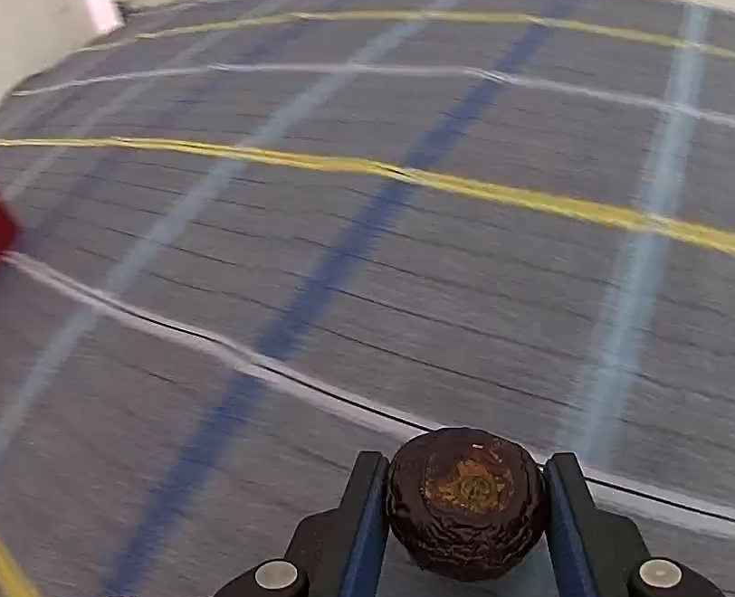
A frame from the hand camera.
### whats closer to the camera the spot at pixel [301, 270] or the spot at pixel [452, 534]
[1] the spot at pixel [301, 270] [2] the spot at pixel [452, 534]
[2] the spot at pixel [452, 534]

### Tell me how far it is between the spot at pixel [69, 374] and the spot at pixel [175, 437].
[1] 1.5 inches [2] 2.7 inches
[2] 2.7 inches

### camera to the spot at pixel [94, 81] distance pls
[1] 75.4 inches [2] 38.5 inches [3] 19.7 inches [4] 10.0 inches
[3] 19.7 inches

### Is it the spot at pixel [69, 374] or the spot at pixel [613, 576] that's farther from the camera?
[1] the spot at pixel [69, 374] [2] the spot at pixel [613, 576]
[1] the spot at pixel [69, 374]

